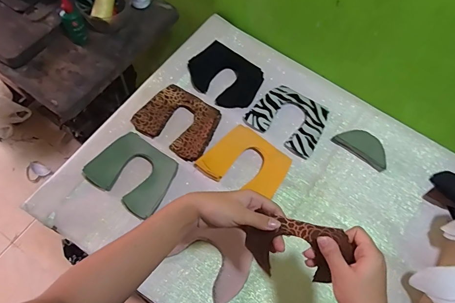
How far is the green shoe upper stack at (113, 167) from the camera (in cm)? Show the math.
Edges: (92, 159), (158, 207)
Actual size ≈ 15.6 cm
Size in the image = sqrt((158 - 92)^2 + (207 - 159)^2) = 82 px
Focal length ≈ 330 px
Distance = focal length * actual size / size in the image = 330 * 15.6 / 82 = 62.8 cm
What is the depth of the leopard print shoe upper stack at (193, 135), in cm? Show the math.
Edges: (147, 102), (210, 141)
Actual size ≈ 15.3 cm
Size in the image = sqrt((210 - 147)^2 + (141 - 102)^2) = 74 px
Distance = focal length * actual size / size in the image = 330 * 15.3 / 74 = 68.2 cm
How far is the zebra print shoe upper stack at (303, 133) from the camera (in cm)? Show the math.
Edges: (258, 99), (320, 137)
Actual size ≈ 15.1 cm
Size in the image = sqrt((320 - 258)^2 + (137 - 99)^2) = 73 px
Distance = focal length * actual size / size in the image = 330 * 15.1 / 73 = 68.3 cm
